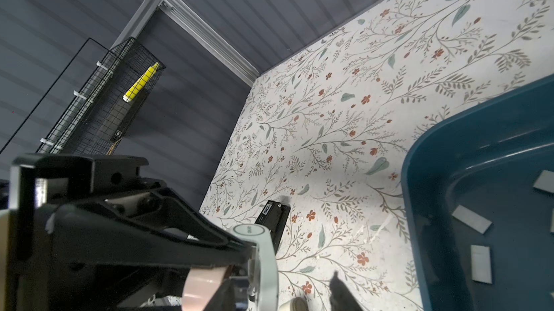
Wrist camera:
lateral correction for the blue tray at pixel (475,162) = right
